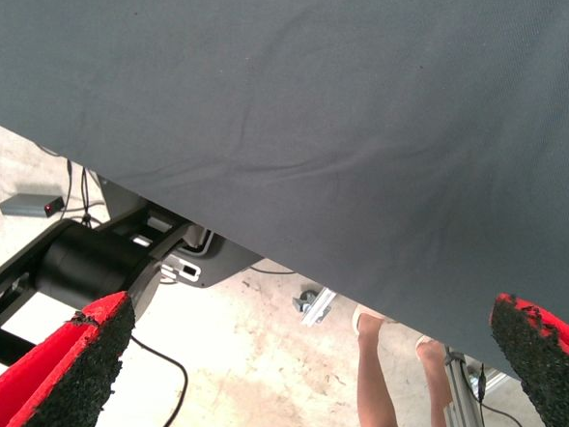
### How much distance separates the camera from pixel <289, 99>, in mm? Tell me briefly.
The camera's distance to pixel <289, 99> comes out to 241 mm.

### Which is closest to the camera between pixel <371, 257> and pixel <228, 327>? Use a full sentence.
Comparing pixel <371, 257> with pixel <228, 327>, the nearer to the camera is pixel <371, 257>.

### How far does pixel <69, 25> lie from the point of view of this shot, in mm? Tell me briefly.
The z-distance from the camera to pixel <69, 25> is 246 mm.

